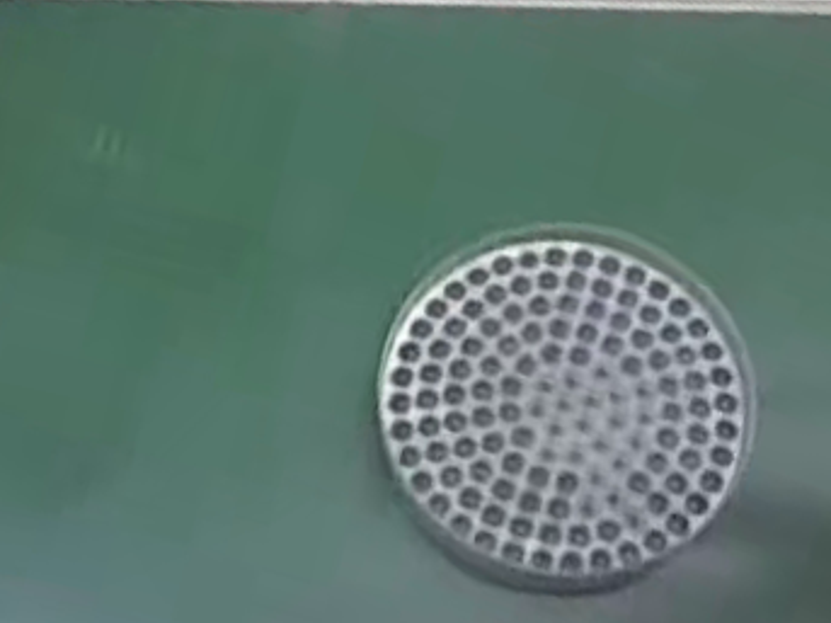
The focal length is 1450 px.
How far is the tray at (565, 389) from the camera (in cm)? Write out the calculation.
Edges: (375, 410), (755, 410)
True size ≈ 12.1 cm
Size in pixels = 755 - 375 = 380 px
Depth = focal length * true size / size in pixels = 1450 * 12.1 / 380 = 46.2 cm
